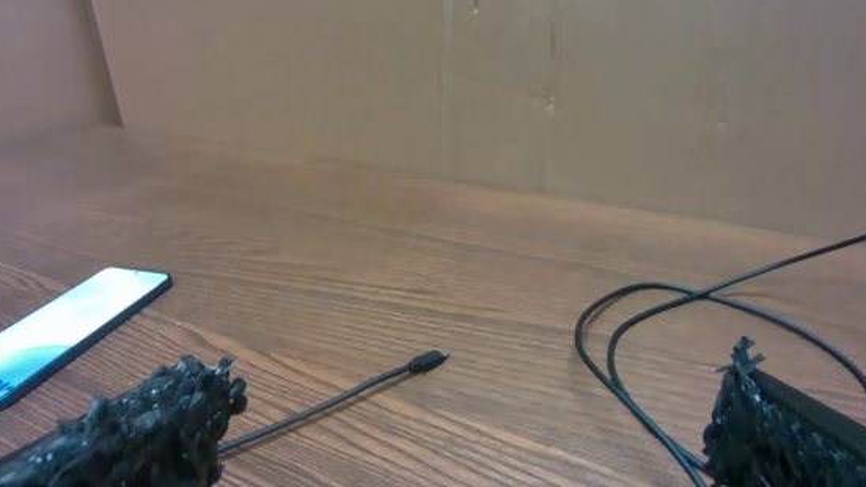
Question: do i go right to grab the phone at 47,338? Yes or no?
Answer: no

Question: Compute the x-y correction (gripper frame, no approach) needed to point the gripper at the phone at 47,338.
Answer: Shift 32.7 cm left and 18.4 cm down.

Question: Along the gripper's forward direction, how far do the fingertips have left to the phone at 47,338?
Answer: Something like 23.3 cm.

